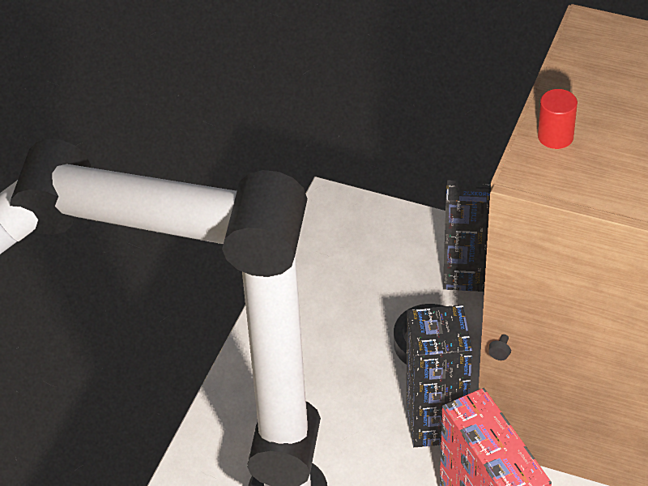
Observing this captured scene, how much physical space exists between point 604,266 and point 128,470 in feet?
4.79

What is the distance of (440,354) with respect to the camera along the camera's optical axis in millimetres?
2242

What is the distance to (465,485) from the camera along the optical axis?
222.2cm

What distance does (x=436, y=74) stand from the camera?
12.978 feet

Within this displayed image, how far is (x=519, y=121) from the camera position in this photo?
2.09 m

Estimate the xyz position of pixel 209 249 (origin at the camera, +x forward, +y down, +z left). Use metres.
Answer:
(3.631, 0.012, 0.230)

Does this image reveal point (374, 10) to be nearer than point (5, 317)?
No

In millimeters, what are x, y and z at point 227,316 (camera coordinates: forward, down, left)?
(3512, 143, 188)

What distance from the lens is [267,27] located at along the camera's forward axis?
4.08 m

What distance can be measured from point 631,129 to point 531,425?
1.429ft

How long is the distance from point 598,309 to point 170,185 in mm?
515

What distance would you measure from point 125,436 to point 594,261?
1491 millimetres

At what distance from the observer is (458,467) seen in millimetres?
2223

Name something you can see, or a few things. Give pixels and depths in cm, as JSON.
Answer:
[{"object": "cylinder", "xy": [557, 118], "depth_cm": 202.4}]

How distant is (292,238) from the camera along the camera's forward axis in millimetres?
1901

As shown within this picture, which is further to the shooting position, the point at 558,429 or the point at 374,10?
the point at 374,10

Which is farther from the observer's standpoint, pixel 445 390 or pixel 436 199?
pixel 436 199

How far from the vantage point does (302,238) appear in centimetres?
264.0
